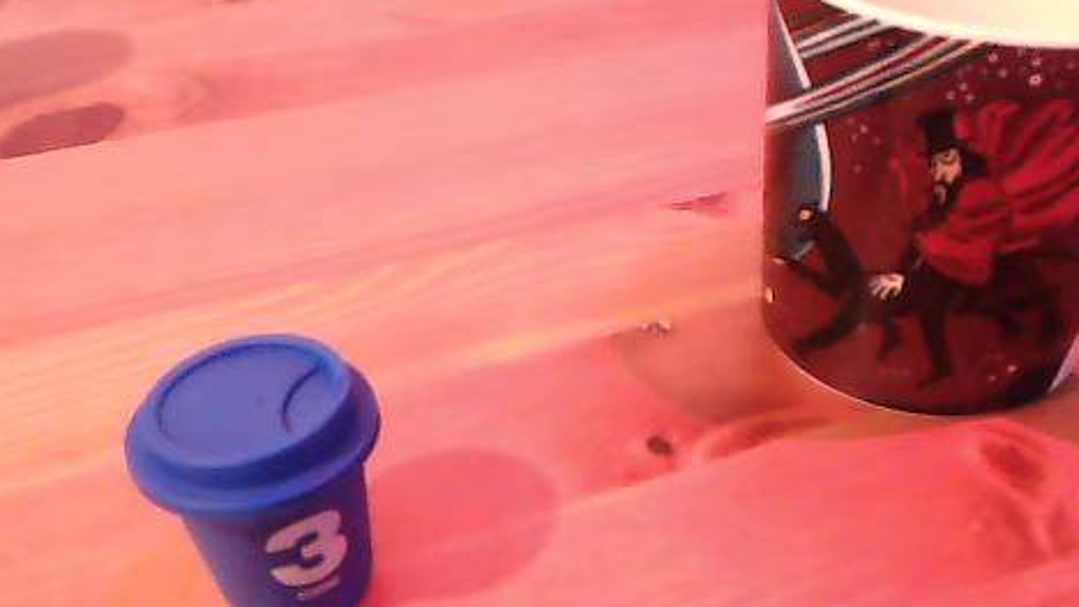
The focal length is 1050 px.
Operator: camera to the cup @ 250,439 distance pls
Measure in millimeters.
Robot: The cup @ 250,439 sits about 147 millimeters away.
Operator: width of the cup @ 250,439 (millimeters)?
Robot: 33 millimeters
